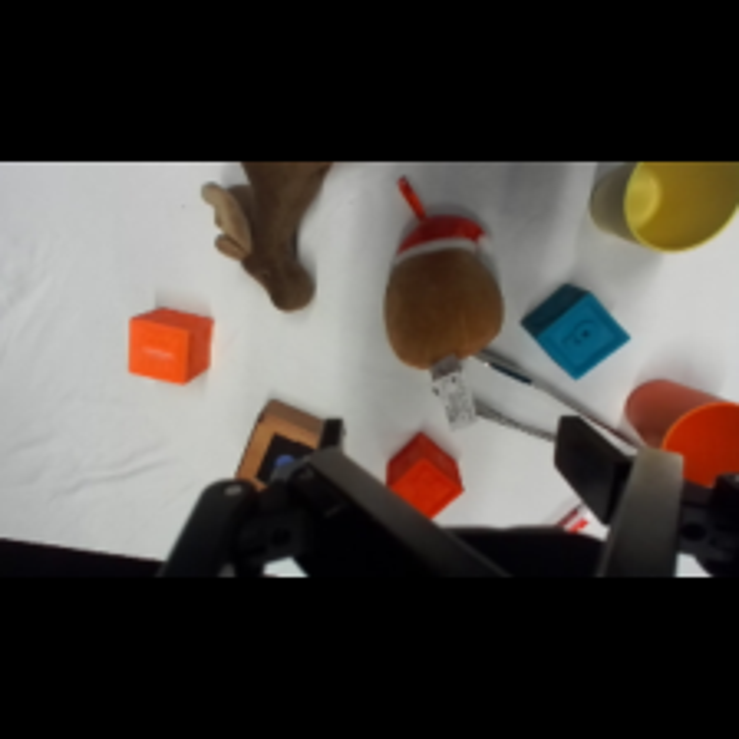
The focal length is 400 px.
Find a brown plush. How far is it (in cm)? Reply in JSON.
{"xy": [440, 305], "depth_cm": 31.0}
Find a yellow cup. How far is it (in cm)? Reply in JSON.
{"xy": [664, 206], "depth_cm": 33.6}
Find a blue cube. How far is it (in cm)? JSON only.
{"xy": [572, 328], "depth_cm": 33.6}
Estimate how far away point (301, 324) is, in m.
0.400
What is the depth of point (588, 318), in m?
0.333
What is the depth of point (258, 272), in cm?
34.3
